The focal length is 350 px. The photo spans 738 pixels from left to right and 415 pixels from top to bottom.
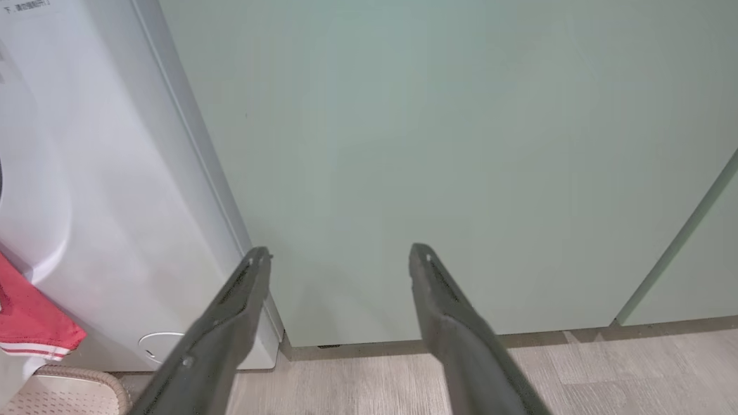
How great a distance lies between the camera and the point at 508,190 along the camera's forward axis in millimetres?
290

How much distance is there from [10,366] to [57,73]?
0.394m

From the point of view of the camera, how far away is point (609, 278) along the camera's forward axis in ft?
1.280

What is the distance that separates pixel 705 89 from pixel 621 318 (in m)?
0.321

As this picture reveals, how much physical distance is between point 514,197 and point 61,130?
34.8 centimetres

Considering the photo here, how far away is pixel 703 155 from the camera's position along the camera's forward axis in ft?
0.932

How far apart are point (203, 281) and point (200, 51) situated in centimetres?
23.3

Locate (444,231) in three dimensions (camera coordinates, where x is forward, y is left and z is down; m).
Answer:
(0.316, -0.067, 0.022)

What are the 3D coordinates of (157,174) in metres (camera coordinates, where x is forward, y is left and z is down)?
(0.245, 0.161, -0.025)

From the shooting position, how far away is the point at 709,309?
45.9cm

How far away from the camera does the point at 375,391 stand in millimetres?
489

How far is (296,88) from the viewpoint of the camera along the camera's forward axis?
0.706 ft

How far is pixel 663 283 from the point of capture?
0.405 meters

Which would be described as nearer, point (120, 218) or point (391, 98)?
point (391, 98)

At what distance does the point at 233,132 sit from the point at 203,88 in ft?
0.113

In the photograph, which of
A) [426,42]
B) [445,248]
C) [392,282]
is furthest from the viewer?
[392,282]

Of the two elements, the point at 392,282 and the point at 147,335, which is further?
the point at 147,335

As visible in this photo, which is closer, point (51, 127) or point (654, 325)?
point (51, 127)

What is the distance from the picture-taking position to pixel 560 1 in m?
0.197

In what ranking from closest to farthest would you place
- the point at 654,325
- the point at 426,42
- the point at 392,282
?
1. the point at 426,42
2. the point at 392,282
3. the point at 654,325

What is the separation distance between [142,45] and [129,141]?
69 millimetres

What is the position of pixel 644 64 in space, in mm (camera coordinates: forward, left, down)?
(228, -177, -92)

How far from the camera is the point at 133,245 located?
0.965 feet
